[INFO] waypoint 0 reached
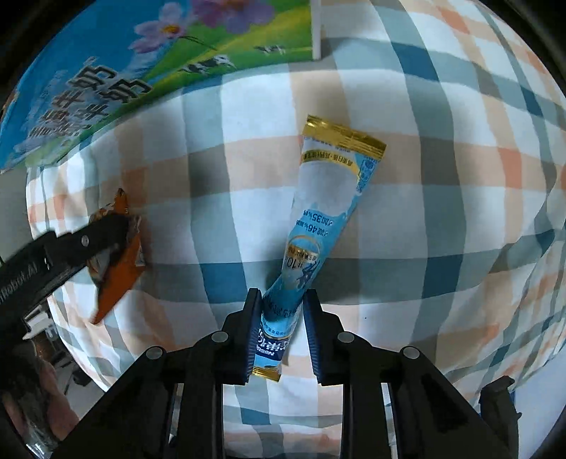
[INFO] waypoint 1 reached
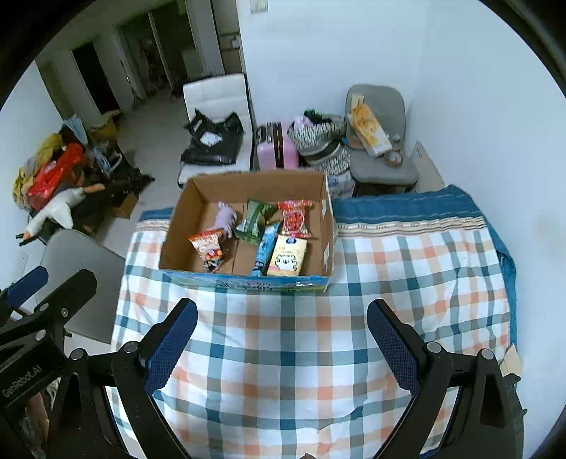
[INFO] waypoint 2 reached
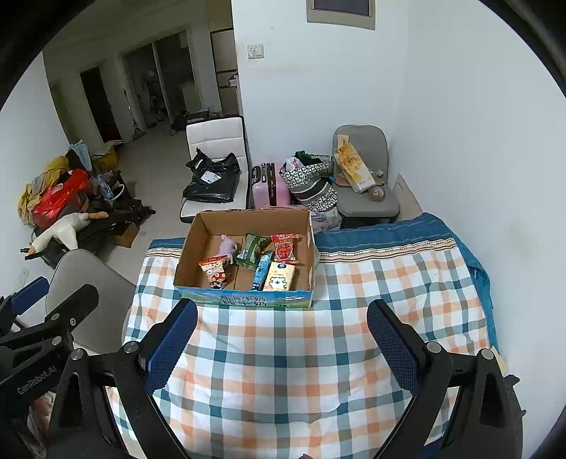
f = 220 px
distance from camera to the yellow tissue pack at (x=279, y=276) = 20.8in
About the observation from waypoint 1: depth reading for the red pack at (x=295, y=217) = 19.5in
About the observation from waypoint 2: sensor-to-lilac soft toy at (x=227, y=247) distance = 23.8in
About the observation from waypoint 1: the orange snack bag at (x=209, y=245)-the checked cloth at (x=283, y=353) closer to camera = the checked cloth
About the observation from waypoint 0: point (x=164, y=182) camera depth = 5.4in
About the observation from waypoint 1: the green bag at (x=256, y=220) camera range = 19.0in
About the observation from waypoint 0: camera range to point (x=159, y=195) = 5.5in
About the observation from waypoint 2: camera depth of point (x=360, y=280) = 22.2in
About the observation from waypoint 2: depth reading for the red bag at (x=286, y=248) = 23.8in
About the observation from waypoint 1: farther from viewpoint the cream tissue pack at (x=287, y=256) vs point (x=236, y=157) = point (x=236, y=157)
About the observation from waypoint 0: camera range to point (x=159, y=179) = 5.4in
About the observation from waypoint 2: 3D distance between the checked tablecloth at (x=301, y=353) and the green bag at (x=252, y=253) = 11.4in
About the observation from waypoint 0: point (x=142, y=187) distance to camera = 5.6in
